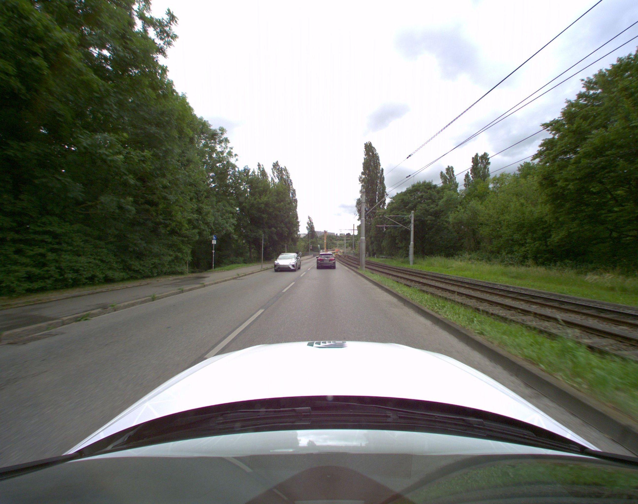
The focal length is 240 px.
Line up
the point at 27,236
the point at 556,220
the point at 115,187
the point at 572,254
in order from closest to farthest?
the point at 27,236 < the point at 115,187 < the point at 556,220 < the point at 572,254

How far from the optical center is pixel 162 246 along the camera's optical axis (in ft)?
41.7

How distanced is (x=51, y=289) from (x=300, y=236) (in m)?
65.7

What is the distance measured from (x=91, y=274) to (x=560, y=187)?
2645cm

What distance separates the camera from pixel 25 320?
16.7 feet

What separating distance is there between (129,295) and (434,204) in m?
34.5

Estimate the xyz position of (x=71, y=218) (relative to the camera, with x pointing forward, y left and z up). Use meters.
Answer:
(8.41, 8.87, 1.11)

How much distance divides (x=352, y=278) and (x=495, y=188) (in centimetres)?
3308

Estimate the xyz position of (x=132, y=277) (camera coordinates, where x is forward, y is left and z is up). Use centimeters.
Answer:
(1110, 888, -123)

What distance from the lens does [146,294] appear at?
802 cm

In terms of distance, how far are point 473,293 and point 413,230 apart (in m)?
20.1

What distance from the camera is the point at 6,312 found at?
5.66 m

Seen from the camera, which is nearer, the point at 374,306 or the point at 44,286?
the point at 374,306

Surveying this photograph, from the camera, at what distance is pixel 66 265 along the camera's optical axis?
7.68 meters

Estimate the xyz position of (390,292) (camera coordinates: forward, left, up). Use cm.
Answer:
(835, -236, -146)

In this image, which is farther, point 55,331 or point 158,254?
point 158,254

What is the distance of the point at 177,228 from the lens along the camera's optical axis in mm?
11862

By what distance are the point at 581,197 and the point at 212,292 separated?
21342 mm

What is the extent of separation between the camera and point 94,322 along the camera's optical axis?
17.8ft

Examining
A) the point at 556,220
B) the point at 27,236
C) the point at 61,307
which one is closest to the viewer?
the point at 61,307

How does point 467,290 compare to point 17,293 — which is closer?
point 17,293

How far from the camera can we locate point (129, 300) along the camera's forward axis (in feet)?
23.6

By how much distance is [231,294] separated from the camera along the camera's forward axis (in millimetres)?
8622
